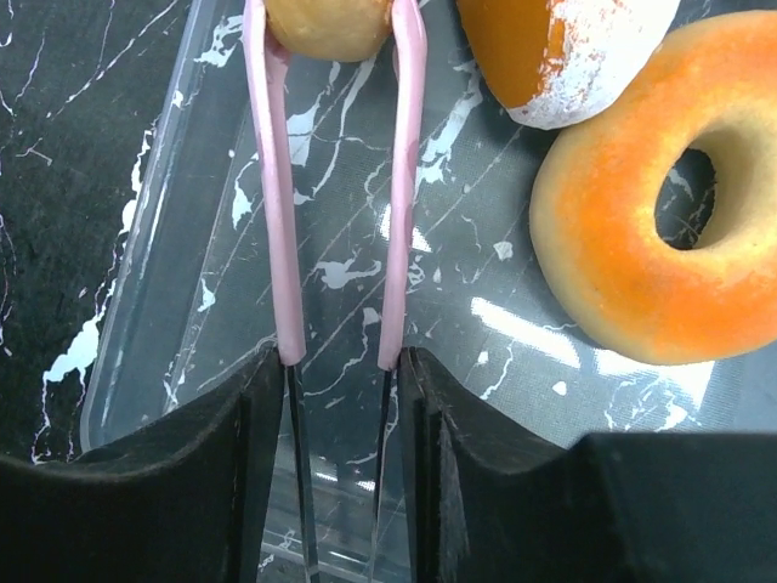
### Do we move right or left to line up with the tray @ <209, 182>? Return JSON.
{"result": "left"}

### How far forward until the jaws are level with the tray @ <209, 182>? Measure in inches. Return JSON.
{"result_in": 2.6}

